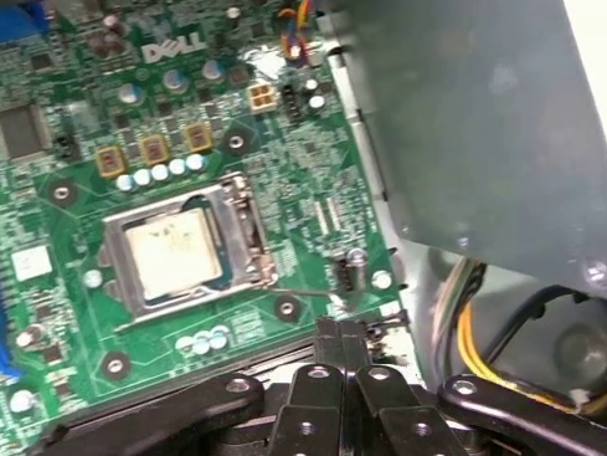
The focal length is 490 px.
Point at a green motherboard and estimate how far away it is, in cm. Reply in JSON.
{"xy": [145, 150], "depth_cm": 20.3}
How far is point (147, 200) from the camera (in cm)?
20.8
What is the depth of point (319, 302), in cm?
21.6
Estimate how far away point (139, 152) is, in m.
0.208
